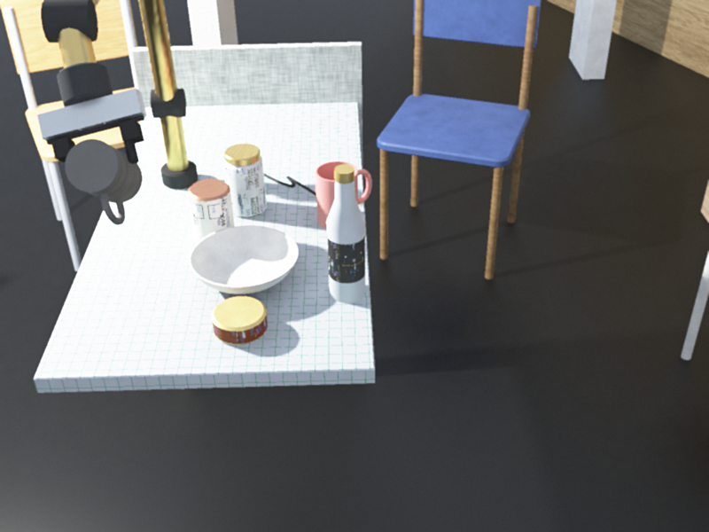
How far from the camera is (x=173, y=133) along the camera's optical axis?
5.424 feet

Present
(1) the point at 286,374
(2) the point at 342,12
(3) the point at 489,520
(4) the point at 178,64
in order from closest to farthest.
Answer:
(1) the point at 286,374 → (4) the point at 178,64 → (3) the point at 489,520 → (2) the point at 342,12

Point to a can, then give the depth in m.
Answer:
(210,207), 1.472 m

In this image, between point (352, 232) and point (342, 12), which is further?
point (342, 12)

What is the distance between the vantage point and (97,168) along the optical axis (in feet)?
3.505

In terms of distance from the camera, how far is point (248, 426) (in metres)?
2.382

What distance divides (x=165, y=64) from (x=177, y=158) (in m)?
0.196

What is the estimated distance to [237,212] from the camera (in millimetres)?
1608

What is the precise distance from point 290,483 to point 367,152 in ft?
6.059

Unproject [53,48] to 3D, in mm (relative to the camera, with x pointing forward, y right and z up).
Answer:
(2966, -1041, 753)

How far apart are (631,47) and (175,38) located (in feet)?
8.347

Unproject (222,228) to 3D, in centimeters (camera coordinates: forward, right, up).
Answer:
(150.4, -23.1, 6.6)

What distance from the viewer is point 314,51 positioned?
1962 mm

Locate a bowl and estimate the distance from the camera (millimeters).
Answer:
(243, 258), 1499 millimeters

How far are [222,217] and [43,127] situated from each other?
426 mm

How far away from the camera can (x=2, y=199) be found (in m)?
3.431

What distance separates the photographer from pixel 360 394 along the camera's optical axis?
248.2 centimetres

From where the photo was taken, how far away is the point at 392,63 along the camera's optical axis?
14.872 feet

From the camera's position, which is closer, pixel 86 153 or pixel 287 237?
pixel 86 153
